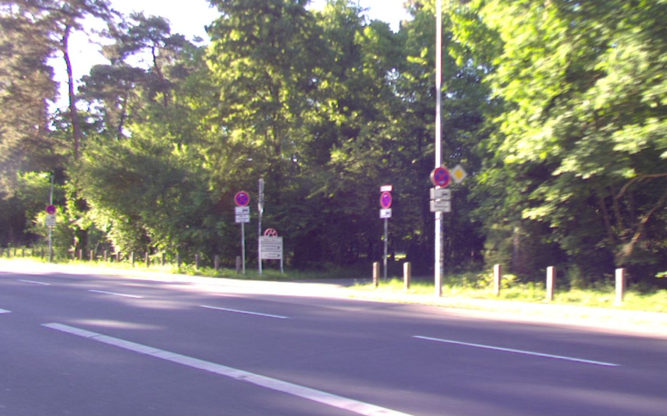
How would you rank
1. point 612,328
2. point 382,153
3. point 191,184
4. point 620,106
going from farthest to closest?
point 191,184
point 382,153
point 620,106
point 612,328

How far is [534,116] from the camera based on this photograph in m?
14.2

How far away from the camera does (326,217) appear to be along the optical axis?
26.9 meters

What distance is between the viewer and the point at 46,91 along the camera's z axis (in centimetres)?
3400

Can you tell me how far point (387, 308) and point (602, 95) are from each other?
19.8 feet

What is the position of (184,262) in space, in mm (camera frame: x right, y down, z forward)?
(-7635, 2765, 32220)

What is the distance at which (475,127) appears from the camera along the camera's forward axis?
23.2 metres

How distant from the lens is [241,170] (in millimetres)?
28674

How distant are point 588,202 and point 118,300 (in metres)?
12.8

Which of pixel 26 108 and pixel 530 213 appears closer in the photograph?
pixel 530 213

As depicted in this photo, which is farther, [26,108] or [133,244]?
[26,108]

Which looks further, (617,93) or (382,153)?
(382,153)

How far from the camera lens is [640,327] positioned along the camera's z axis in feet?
29.2

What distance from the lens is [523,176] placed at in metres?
17.4

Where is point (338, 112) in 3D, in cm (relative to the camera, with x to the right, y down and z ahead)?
(35, -533, 3482)

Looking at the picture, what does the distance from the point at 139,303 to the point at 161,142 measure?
2145cm

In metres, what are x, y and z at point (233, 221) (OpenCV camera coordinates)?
(-4.01, 0.53, 25.20)

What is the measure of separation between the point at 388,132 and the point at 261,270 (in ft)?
29.1

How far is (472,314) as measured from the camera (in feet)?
35.6

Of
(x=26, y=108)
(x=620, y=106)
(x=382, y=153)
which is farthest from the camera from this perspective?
(x=26, y=108)

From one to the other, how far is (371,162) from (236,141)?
6295 millimetres

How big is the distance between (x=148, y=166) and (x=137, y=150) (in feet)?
8.59

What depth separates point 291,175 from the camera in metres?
30.3
